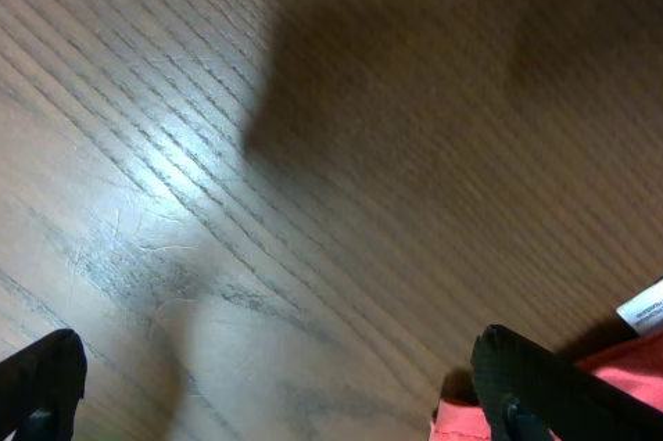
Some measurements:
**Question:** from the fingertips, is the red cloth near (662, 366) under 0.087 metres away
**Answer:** no

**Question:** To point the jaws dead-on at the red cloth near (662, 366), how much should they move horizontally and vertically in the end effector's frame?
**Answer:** 0.128 metres to the right, 0.045 metres down

